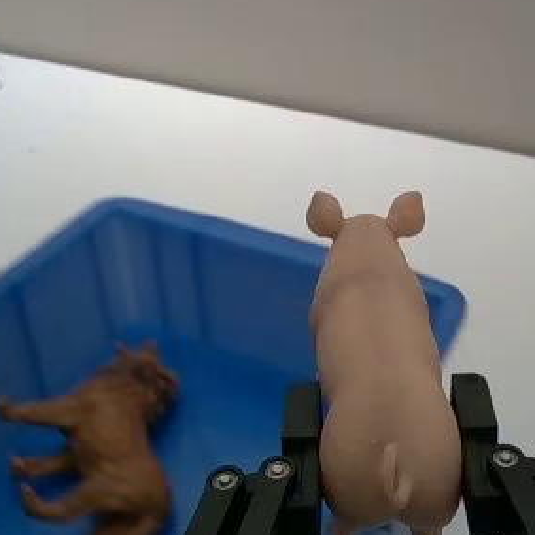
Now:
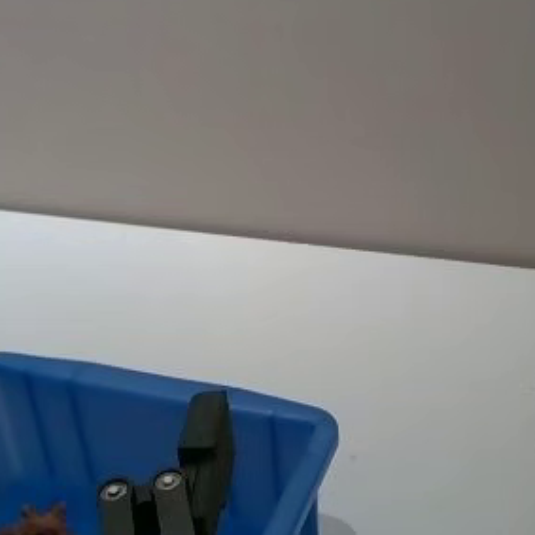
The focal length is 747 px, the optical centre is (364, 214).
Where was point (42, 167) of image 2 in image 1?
[158, 34]
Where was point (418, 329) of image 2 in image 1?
[528, 228]
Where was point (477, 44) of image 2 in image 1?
out of view
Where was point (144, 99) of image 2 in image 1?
out of view
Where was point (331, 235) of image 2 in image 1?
[442, 127]
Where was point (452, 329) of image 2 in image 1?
out of view
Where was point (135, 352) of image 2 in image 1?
[243, 220]
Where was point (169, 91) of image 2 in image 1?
out of view
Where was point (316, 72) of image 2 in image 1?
out of view
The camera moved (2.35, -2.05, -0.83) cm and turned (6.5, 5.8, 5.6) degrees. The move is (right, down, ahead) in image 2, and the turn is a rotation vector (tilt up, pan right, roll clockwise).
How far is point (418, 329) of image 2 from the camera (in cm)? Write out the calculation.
Match in image 1: (528, 228)
Lens distortion: small
Corrected for the turn = (528, 228) rotated by (-6.5, -5.8, -5.6) degrees = (456, 300)
Disparity in x = 456 − 418 = 38 px
Pixels from centre = 456 − 364 = 92 px
Depth = (focal length × move right − pixels from centre × move ahead) / disparity = (747 × 2.35 − 92 × (-0.83)) / 38 = (1755.45 − (-76.36)) / 38 = 1831.81 / 38 = 48.2 cm
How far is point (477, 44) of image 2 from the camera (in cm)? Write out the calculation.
Match in image 1: out of view, so can't triangulate
Estimated depth ≈ 49.9 cm
